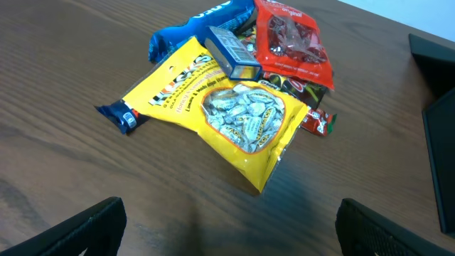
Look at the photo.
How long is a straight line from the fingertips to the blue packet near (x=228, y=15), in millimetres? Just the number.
280
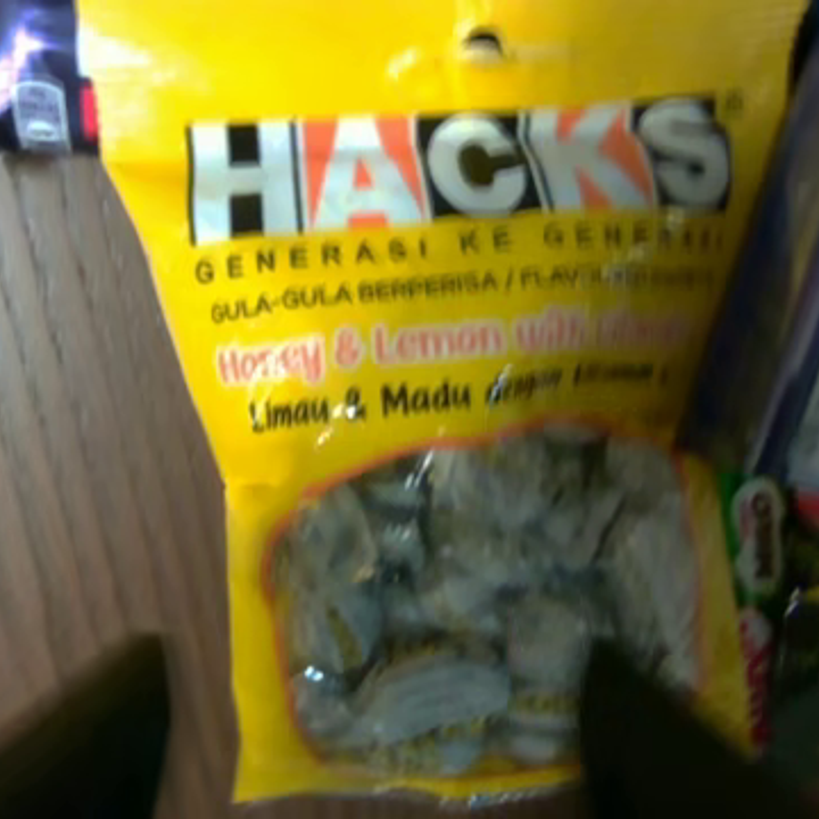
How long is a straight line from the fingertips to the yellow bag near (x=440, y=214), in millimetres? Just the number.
67
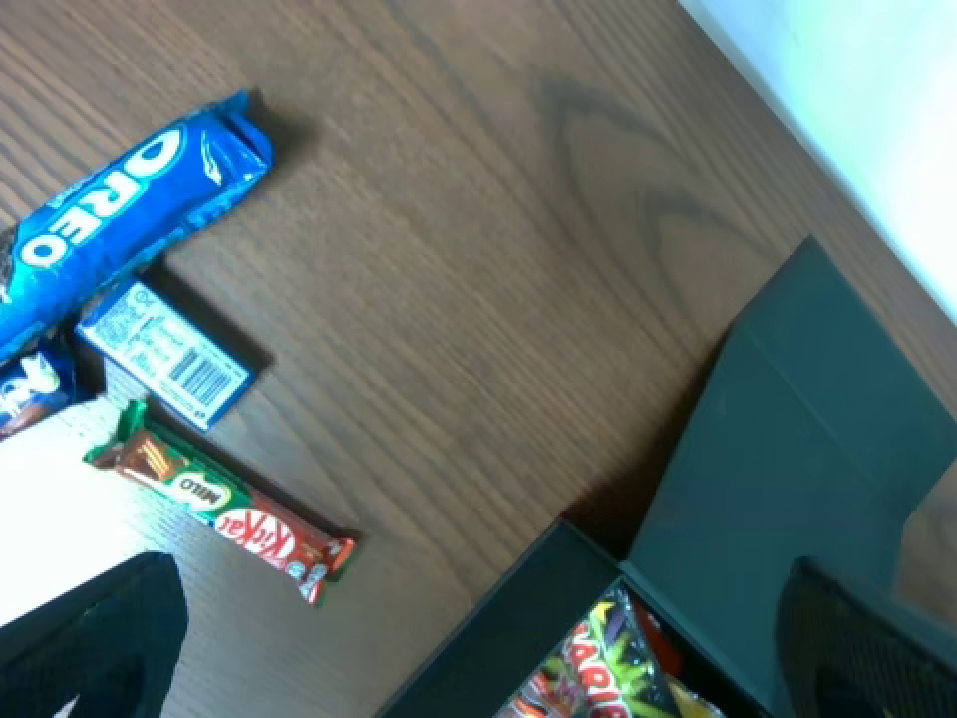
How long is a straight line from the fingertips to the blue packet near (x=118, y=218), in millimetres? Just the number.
266
